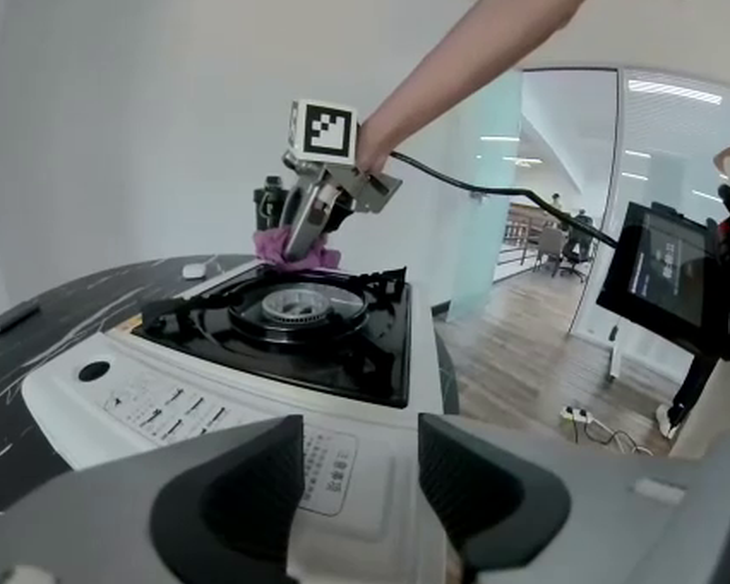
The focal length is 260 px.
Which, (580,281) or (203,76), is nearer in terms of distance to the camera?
(203,76)

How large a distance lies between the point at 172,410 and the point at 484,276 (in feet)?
8.258

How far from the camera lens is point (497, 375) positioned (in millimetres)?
1443

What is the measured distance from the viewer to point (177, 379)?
12.8 cm

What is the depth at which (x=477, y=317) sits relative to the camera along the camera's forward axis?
85.65 inches

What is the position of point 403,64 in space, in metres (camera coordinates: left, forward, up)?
(-0.202, 1.061, 1.171)

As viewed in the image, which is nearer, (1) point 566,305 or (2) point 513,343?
(2) point 513,343

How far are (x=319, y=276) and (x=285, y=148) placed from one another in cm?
85.2

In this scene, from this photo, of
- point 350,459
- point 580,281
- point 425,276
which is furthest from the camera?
point 580,281

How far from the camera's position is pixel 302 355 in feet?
0.558

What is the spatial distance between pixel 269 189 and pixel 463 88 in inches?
16.06

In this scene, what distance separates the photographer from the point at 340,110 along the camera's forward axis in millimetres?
237

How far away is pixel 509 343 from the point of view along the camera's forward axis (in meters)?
1.796

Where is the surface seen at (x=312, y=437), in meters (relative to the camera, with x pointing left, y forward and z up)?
(0.024, 0.108, -0.067)

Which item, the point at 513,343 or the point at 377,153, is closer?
the point at 377,153

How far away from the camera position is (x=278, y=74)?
2.531 feet

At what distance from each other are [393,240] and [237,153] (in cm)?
92.1

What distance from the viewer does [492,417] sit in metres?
1.138

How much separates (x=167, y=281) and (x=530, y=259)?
4714 millimetres

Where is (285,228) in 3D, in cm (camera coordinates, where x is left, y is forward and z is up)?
(10.0, 31.2, 8.0)

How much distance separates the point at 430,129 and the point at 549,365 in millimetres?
1729

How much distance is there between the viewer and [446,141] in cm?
144.3

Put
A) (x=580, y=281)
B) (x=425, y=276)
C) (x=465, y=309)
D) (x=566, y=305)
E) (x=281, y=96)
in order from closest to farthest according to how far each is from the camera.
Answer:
(x=281, y=96), (x=425, y=276), (x=465, y=309), (x=566, y=305), (x=580, y=281)
